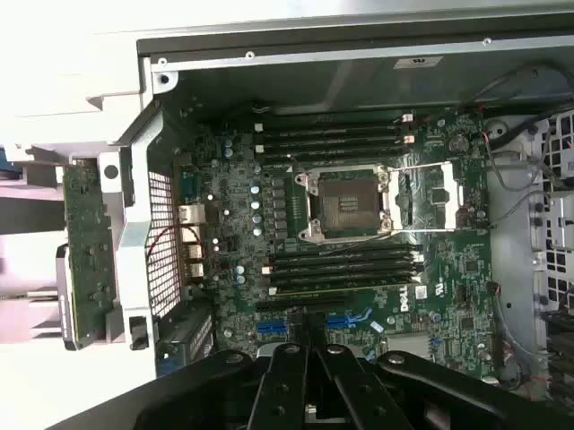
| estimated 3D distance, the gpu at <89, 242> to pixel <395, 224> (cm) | 28.4 |
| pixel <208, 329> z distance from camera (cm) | 32.7 |
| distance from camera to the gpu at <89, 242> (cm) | 31.1 |
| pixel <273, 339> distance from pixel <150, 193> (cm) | 20.7 |
